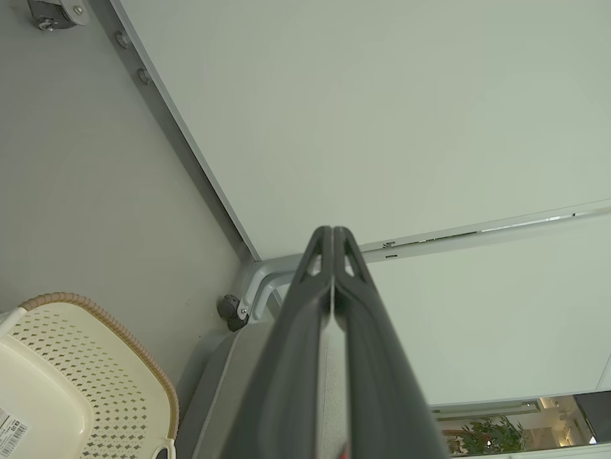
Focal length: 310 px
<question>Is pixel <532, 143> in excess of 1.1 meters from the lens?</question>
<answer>no</answer>
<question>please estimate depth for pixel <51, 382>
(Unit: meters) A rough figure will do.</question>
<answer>Roughly 0.45 meters from the viewpoint.</answer>
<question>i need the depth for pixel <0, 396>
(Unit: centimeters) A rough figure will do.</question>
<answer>Depth: 40 centimeters.</answer>
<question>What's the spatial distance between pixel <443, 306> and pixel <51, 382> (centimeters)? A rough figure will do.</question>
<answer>Around 101 centimeters.</answer>
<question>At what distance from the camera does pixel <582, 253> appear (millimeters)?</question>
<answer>I'd say 828 millimeters.</answer>
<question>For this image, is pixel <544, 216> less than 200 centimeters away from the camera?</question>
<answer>yes</answer>
